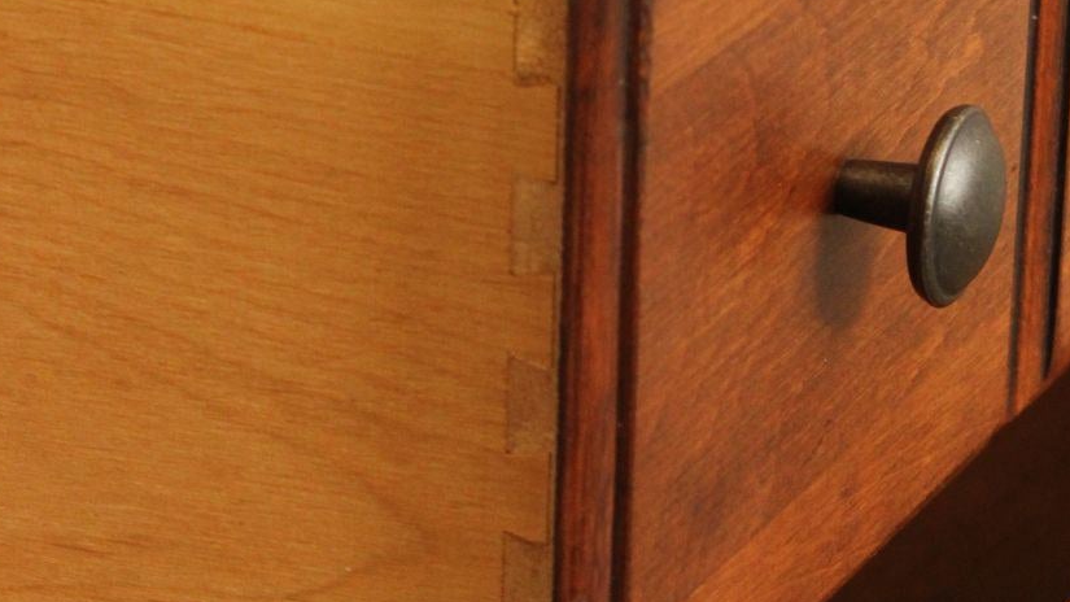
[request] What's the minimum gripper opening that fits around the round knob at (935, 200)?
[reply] I'd put it at 3.2 centimetres.
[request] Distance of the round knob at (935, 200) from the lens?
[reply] I'd say 89.6 centimetres.
